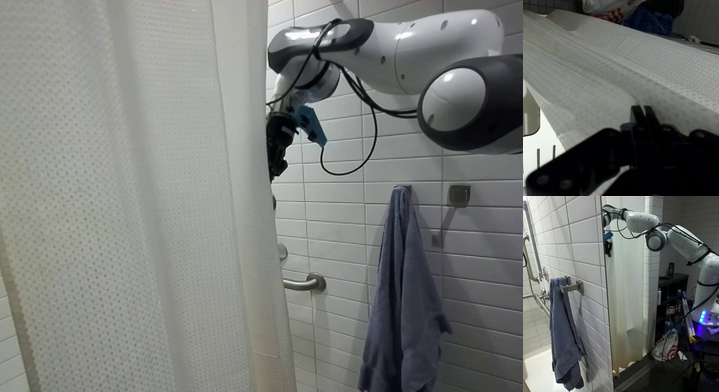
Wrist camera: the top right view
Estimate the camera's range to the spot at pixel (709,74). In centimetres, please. 41.9
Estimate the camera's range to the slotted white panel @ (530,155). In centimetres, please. 108.0
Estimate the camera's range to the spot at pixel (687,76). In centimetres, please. 43.5
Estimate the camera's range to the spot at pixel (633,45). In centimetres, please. 60.0
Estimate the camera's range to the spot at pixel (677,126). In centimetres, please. 17.0
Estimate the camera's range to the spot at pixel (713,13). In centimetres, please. 166.3
